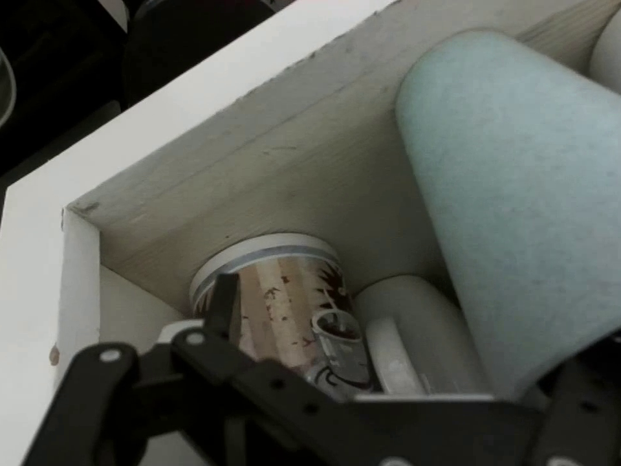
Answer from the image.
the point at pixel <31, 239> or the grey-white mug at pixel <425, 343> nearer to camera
The point at pixel <31, 239>.
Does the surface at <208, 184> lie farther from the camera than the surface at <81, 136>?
No.
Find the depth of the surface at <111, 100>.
59.2 centimeters.
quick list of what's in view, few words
mugs, pale blue-green cup, white wooden box, black gripper
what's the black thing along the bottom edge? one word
gripper
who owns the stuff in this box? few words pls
can't tell from the photo
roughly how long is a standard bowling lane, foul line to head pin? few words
60 feet, about 18 m
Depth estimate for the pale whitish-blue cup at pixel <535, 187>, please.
13.3 centimeters.
